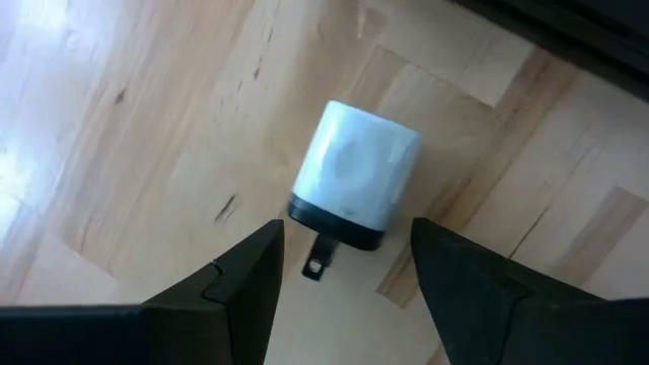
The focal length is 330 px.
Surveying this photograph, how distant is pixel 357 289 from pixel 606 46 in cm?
9.6

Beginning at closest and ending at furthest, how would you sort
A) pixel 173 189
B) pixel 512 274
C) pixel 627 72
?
1. pixel 512 274
2. pixel 627 72
3. pixel 173 189

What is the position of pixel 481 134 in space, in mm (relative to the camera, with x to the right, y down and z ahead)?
(51, -15, 107)

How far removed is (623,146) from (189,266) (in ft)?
0.50

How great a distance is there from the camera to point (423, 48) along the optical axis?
0.353 ft

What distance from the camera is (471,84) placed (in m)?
0.11

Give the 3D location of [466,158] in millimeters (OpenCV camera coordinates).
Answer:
(47, -7, 108)

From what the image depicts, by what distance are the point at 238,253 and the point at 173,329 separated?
0.124ft

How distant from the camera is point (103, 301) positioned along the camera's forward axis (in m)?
0.14

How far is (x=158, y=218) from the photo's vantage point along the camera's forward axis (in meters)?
0.13

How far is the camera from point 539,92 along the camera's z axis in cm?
10.3

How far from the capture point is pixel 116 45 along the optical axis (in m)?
0.12

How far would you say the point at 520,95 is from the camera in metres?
0.10

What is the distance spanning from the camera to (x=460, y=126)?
0.11m

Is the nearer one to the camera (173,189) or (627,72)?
(627,72)

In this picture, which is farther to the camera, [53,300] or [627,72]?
[53,300]

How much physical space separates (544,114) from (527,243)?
42 millimetres

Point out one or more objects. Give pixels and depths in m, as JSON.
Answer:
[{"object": "white plug block", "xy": [354, 188], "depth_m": 0.089}]
